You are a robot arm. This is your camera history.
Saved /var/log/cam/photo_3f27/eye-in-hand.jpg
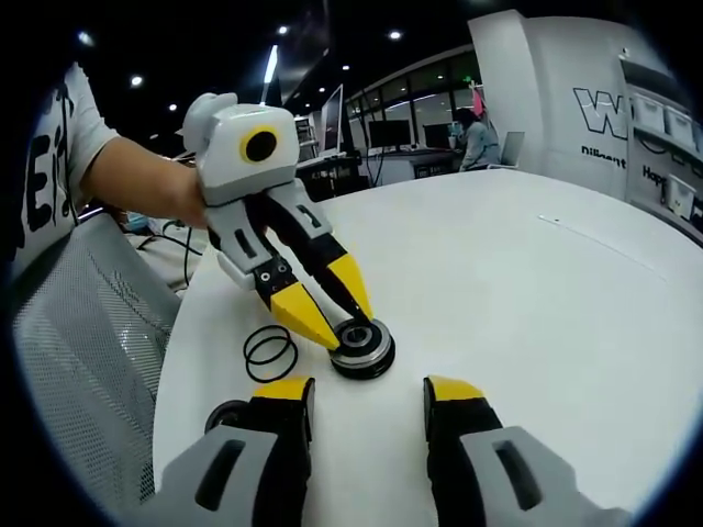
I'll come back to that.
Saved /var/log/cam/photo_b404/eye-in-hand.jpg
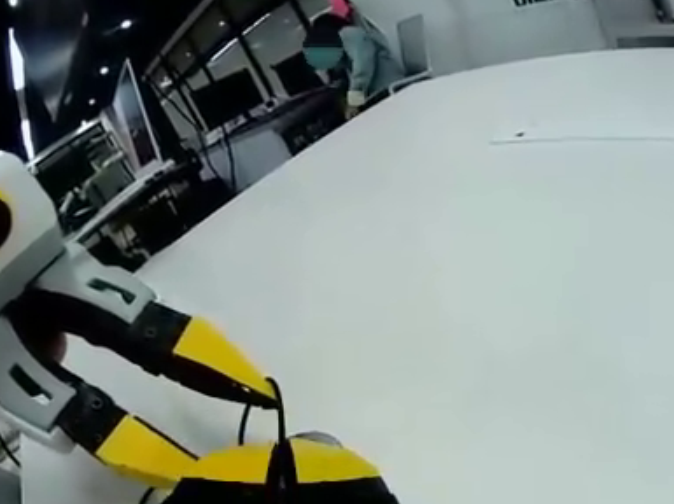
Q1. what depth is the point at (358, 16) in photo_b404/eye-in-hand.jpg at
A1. The camera sees the point at (358, 16) in photo_b404/eye-in-hand.jpg at a depth of 79.5 inches.

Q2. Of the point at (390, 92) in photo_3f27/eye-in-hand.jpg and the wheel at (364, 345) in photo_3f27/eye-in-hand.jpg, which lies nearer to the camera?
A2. In the depth comparison of the point at (390, 92) in photo_3f27/eye-in-hand.jpg and the wheel at (364, 345) in photo_3f27/eye-in-hand.jpg, the closer one is the wheel at (364, 345) in photo_3f27/eye-in-hand.jpg.

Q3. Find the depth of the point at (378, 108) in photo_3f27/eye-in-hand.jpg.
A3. The range from the camera to the point at (378, 108) in photo_3f27/eye-in-hand.jpg is 148.2 inches.

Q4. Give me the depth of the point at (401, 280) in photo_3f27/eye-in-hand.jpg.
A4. The point at (401, 280) in photo_3f27/eye-in-hand.jpg sits 8.8 inches from the camera.

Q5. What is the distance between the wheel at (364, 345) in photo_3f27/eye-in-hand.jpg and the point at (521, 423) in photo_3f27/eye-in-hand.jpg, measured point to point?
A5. The wheel at (364, 345) in photo_3f27/eye-in-hand.jpg and the point at (521, 423) in photo_3f27/eye-in-hand.jpg are 4.2 inches apart.

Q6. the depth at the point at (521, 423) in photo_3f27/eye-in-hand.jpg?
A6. The estimated depth of the point at (521, 423) in photo_3f27/eye-in-hand.jpg from the camera is 3.3 inches.

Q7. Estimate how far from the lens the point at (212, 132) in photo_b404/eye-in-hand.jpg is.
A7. The point at (212, 132) in photo_b404/eye-in-hand.jpg sits 95.4 inches from the camera.

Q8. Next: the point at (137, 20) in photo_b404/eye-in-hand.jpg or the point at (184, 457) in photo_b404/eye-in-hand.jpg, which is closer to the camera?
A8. Measured from the camera, the closer of the point at (137, 20) in photo_b404/eye-in-hand.jpg and the point at (184, 457) in photo_b404/eye-in-hand.jpg is the point at (184, 457) in photo_b404/eye-in-hand.jpg.

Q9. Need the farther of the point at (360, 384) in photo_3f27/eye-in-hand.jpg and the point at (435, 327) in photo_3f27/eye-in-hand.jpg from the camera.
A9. Of the point at (360, 384) in photo_3f27/eye-in-hand.jpg and the point at (435, 327) in photo_3f27/eye-in-hand.jpg, the one with the larger depth is the point at (435, 327) in photo_3f27/eye-in-hand.jpg.

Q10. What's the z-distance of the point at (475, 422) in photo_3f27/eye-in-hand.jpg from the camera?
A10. In camera coordinates, the point at (475, 422) in photo_3f27/eye-in-hand.jpg has a depth of 2.3 inches.

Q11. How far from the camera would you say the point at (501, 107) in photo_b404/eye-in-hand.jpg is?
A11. The camera is separated from the point at (501, 107) in photo_b404/eye-in-hand.jpg by 19.3 inches.

